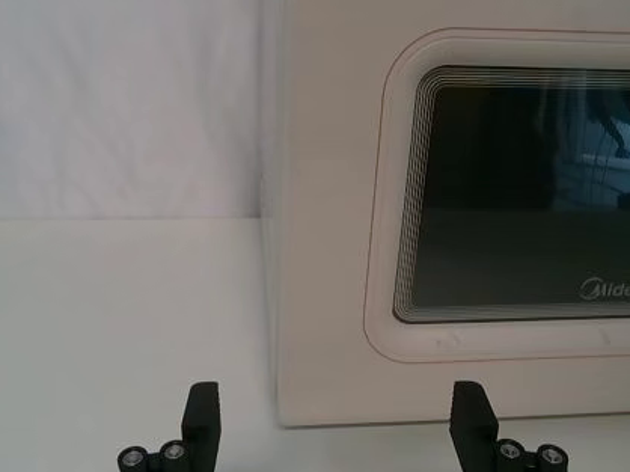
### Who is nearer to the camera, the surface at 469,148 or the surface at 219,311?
The surface at 469,148.

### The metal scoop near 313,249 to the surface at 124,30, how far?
I can't find the metal scoop in this picture.

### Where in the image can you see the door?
335,376

